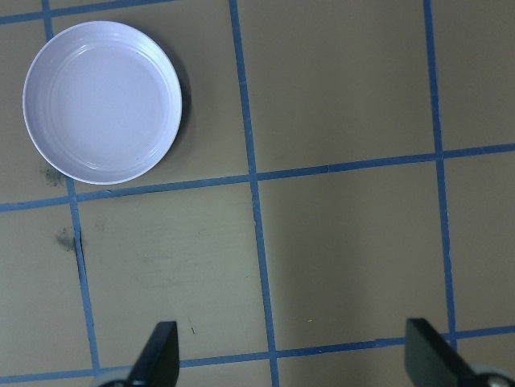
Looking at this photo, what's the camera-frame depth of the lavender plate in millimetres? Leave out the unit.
476
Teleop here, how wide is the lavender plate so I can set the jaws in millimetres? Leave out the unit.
195
